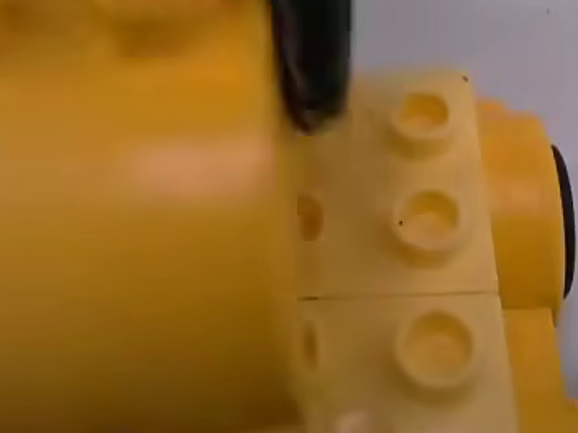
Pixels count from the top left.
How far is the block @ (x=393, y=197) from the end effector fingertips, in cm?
3.4

